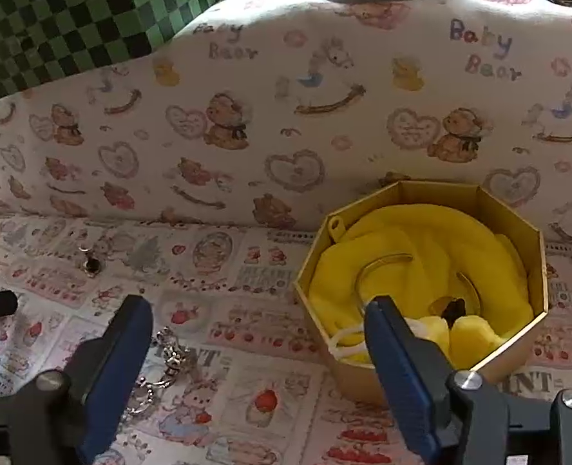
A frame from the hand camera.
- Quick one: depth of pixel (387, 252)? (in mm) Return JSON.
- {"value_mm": 213}
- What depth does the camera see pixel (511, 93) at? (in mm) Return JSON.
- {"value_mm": 158}
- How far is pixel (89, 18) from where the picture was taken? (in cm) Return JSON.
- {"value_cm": 16.2}
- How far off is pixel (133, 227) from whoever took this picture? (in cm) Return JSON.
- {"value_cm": 30.0}
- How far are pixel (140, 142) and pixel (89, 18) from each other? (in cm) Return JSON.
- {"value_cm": 9.9}
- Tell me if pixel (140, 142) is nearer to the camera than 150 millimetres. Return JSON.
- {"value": false}
